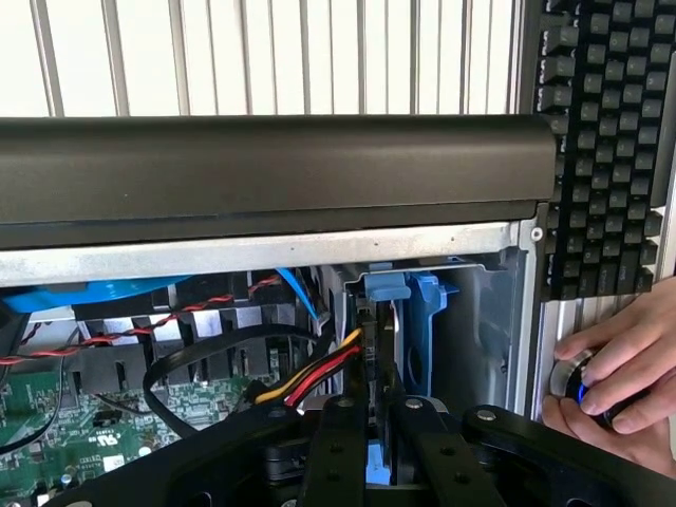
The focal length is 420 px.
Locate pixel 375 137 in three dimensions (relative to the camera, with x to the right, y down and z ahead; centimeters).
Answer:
(1.2, -3.9, 13.5)

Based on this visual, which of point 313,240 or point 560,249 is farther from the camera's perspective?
point 560,249

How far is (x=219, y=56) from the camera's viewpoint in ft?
0.916

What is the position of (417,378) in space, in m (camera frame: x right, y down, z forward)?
(0.041, 0.062, 0.213)

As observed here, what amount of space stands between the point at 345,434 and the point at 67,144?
111 mm

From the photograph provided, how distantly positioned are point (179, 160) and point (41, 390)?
24.8 cm

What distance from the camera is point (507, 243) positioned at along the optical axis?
0.151m

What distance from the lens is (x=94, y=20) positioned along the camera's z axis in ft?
0.856

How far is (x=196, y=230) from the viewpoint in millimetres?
128

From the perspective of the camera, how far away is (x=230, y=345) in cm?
21.3

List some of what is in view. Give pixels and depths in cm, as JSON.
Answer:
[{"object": "disk", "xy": [380, 337], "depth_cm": 17.0}, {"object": "keyboard", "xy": [608, 148], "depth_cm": 30.3}]

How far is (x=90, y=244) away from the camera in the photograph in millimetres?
124

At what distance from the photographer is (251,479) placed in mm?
96

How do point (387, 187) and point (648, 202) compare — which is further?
point (648, 202)

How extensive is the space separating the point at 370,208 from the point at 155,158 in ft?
0.221

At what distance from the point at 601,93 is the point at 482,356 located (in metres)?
0.225

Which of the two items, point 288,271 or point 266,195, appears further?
point 288,271

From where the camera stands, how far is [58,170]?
117mm
